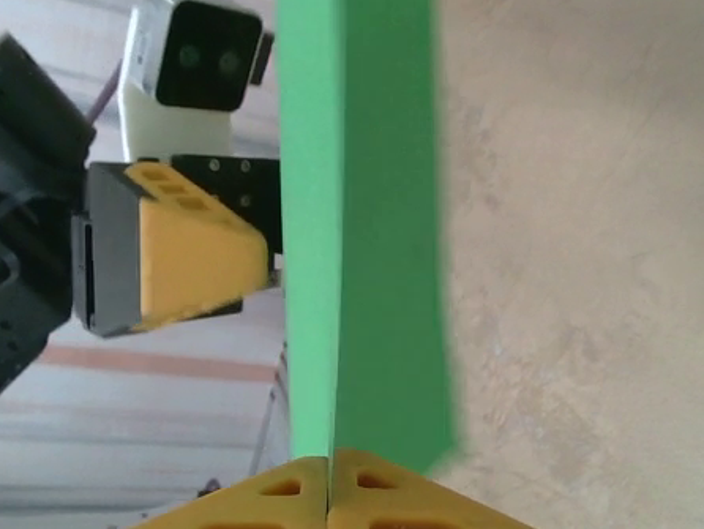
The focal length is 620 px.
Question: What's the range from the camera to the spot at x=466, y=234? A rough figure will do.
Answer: about 47 cm

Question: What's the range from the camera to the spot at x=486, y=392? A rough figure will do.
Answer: about 42 cm

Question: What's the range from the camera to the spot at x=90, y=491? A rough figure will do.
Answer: about 82 cm

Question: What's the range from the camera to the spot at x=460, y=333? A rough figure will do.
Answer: about 46 cm

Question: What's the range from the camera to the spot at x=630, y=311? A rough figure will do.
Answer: about 33 cm

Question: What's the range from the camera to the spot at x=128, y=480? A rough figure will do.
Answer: about 83 cm

